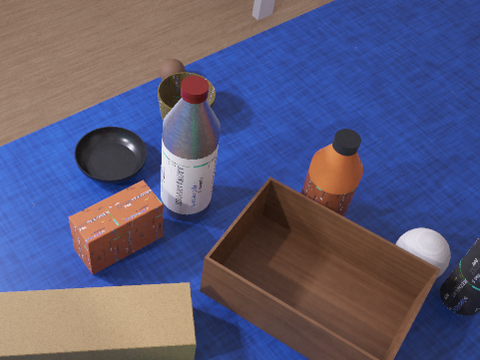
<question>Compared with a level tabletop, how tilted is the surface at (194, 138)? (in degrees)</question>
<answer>63</answer>
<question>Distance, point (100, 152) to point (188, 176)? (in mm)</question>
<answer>182</answer>
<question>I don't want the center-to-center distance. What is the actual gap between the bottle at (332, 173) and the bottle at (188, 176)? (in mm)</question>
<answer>113</answer>
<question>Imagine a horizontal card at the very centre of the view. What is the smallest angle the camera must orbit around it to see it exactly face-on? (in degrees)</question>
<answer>40</answer>
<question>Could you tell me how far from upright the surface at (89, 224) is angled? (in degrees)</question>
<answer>90</answer>
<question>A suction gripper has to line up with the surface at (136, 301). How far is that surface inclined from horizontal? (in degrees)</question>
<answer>0</answer>
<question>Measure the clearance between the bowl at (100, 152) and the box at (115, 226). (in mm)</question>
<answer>46</answer>
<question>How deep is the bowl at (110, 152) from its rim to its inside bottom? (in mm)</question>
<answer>19</answer>
